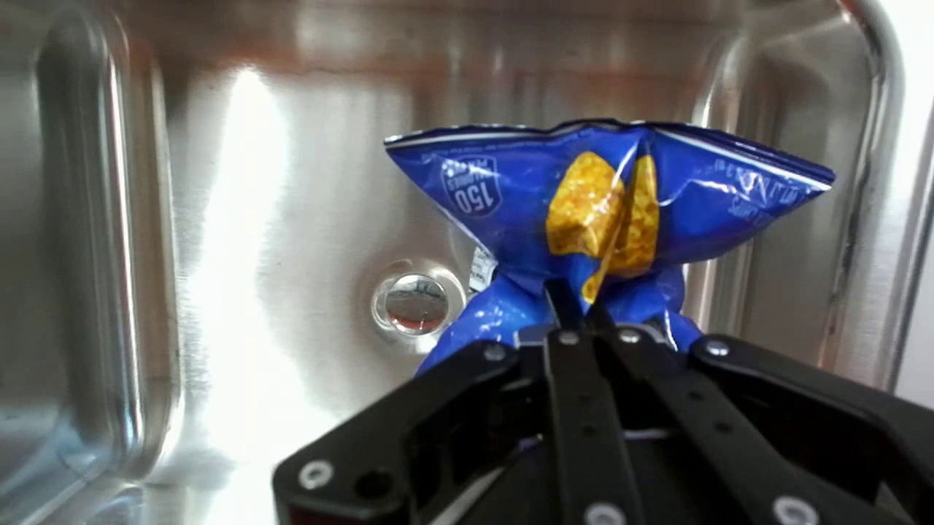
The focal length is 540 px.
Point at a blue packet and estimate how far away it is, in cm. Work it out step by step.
Pixel: (598, 201)
Edge pixels: (607, 120), (615, 281)
Apparent size = sqrt((615 - 607)**2 + (281 - 120)**2) = 161 px
True size ~ 4.5 cm
Depth = focal length * true size / apparent size = 540 * 4.5 / 161 = 15.1 cm
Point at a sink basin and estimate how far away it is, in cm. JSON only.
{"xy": [231, 256], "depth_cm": 34.7}
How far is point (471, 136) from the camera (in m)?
0.151
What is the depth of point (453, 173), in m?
0.148
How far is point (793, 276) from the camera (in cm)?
27.7
